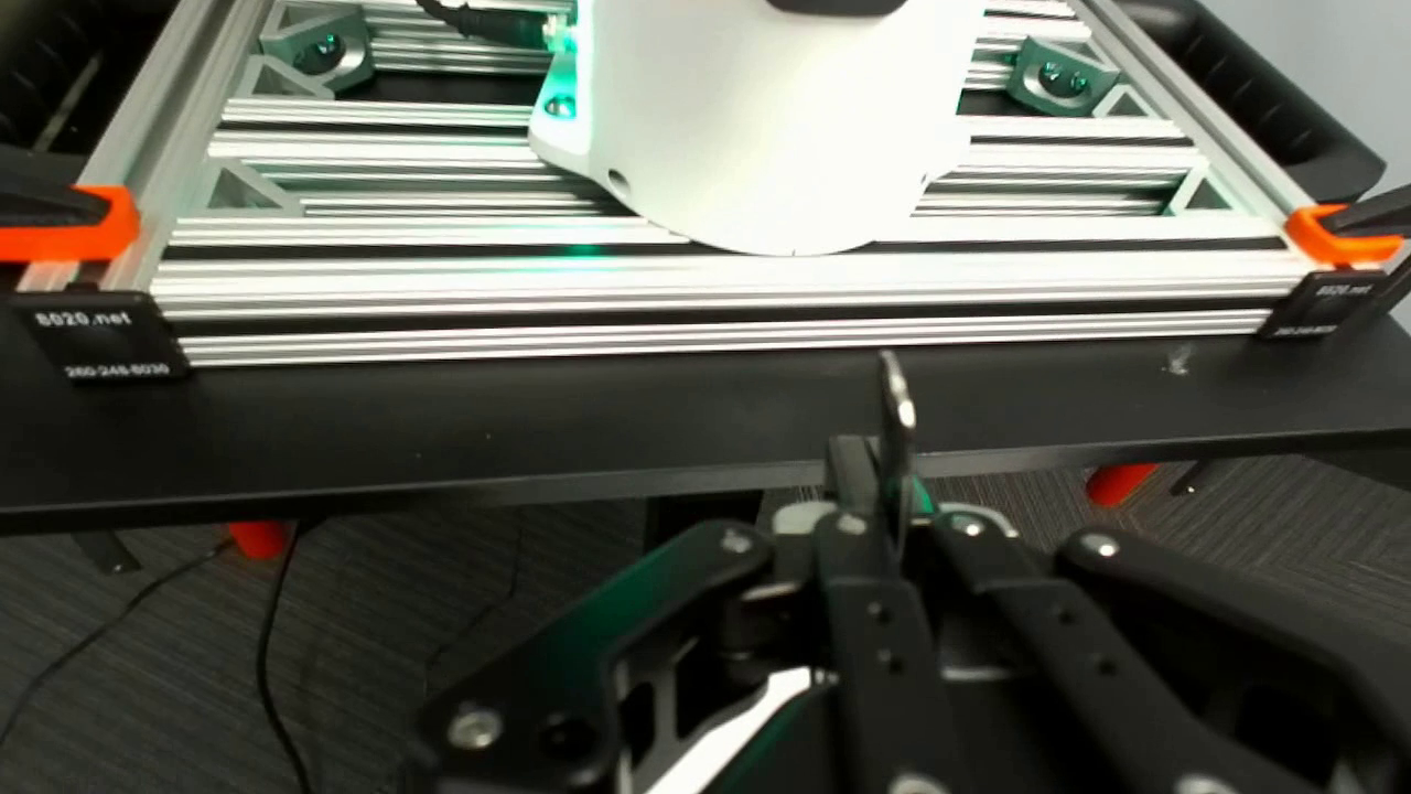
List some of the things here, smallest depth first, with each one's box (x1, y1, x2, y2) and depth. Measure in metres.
- orange black clamp: [0, 171, 140, 264]; 0.255 m
- orange black clamp: [1286, 185, 1411, 266]; 0.337 m

